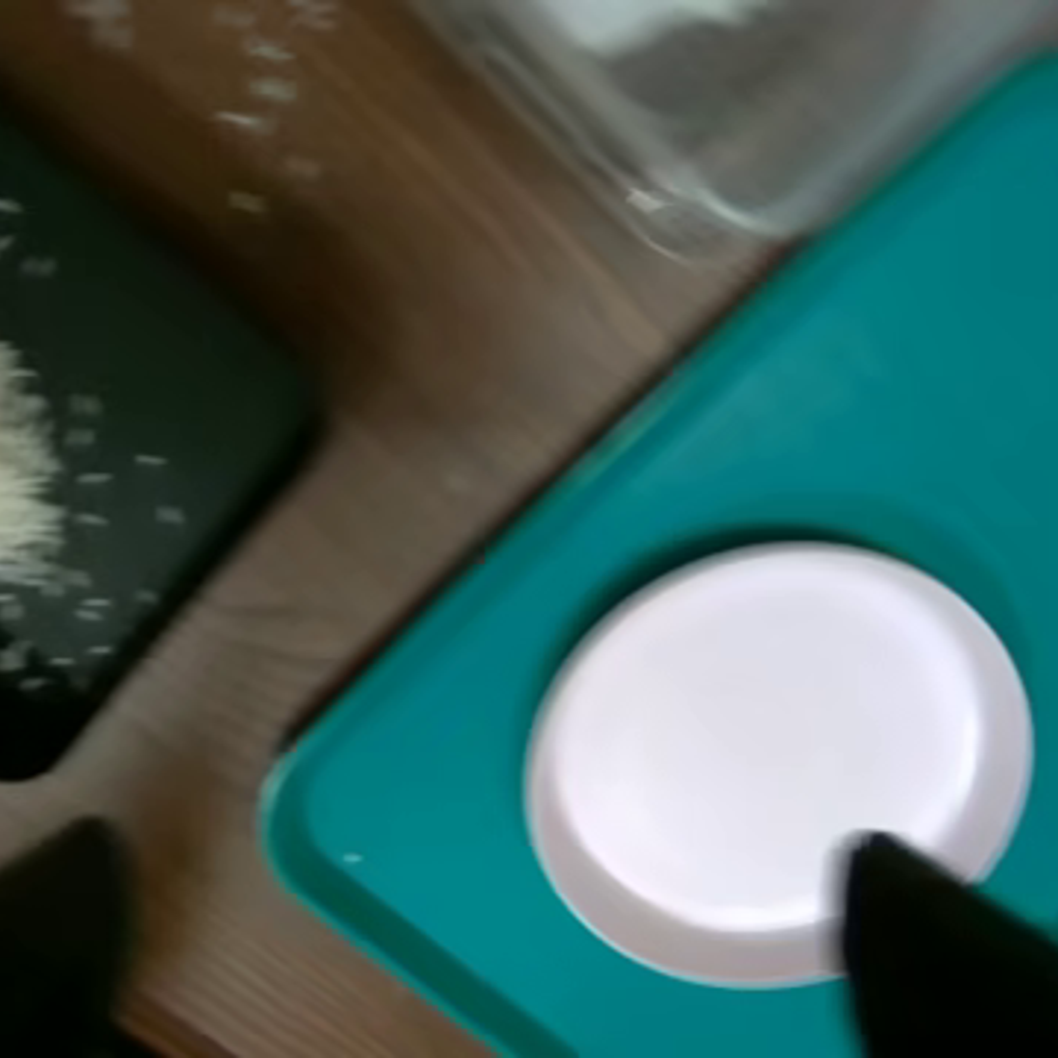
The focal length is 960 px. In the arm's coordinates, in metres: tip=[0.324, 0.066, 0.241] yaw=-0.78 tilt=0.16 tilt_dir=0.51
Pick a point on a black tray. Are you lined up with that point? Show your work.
Black tray: at (127, 336)
Going straight down, the gripper lands at: (456, 416)
Offset right in the picture: about -0.110 m
Offset up in the picture: about 0.026 m
Picture right, in the arm's axes = (cos(yaw), sin(yaw)) = (cos(-0.78), sin(-0.78)) = (0.711, -0.703)
Picture up, in the arm's axes = (-sin(yaw), cos(yaw)) = (0.703, 0.711)
Move = offset right * picture right + offset up * picture up = -0.110 * (0.711, -0.703) + 0.026 * (0.703, 0.711) = (-0.060, 0.096) m
Goal = tip + move = (0.324, 0.066) + (-0.060, 0.096) = (0.264, 0.162) m
Length of the move = sqrt((-0.060)^2 + 0.096^2) = 0.113 m
Lined up (within 0.02 m)? 0.113 >= 0.02, so no
